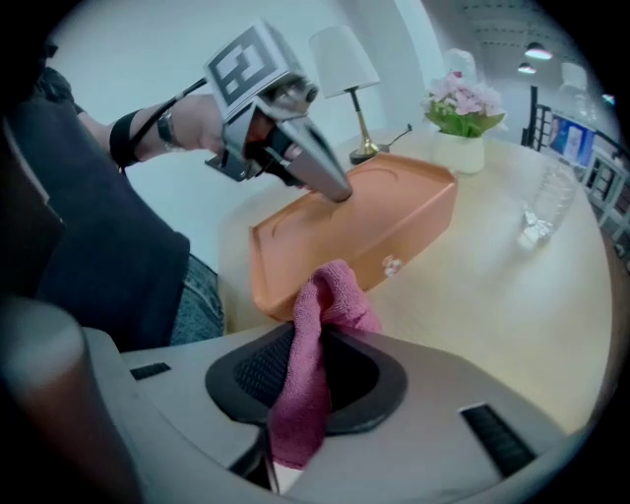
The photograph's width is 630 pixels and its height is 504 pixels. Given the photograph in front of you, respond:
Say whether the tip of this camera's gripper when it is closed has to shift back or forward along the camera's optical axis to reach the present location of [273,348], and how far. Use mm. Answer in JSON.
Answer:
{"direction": "back", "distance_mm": 36}

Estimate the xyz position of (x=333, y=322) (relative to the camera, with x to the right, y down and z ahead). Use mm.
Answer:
(15, 52, 98)

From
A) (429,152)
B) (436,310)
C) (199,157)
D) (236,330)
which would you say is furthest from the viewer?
(199,157)

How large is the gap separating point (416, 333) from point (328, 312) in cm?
9.7

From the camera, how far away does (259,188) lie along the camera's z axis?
0.63 metres

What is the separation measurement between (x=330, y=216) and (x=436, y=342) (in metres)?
0.17

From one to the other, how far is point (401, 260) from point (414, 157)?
0.37 meters

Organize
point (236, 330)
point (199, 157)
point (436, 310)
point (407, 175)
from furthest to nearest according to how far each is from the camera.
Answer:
point (199, 157), point (236, 330), point (407, 175), point (436, 310)

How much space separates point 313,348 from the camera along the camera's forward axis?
88mm

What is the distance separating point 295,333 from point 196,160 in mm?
710

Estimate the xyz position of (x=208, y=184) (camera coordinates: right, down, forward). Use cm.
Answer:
(-43.5, -27.4, 51.8)

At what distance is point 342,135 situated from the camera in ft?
2.21

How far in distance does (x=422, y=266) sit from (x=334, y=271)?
12.5cm

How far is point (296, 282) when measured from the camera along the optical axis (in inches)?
4.93

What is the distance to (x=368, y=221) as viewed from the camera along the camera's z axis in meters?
0.14

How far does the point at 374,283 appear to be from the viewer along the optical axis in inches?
6.18

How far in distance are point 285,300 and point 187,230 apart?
0.71 m

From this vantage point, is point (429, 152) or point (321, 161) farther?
point (429, 152)

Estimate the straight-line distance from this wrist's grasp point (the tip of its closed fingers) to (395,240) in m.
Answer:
0.10

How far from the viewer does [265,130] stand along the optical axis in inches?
4.60

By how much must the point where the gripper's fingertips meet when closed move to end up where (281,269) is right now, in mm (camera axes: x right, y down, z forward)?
(-23, -34, 37)

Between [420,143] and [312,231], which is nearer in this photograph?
[312,231]

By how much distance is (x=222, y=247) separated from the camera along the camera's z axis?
39.0 centimetres

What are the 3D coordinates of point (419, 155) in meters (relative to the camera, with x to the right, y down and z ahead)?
(0.305, -0.268, 0.320)

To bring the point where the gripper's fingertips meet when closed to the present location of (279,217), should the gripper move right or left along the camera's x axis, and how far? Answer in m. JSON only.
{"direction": "left", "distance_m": 0.041}

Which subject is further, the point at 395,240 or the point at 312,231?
the point at 312,231

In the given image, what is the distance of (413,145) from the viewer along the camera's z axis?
14.81 inches
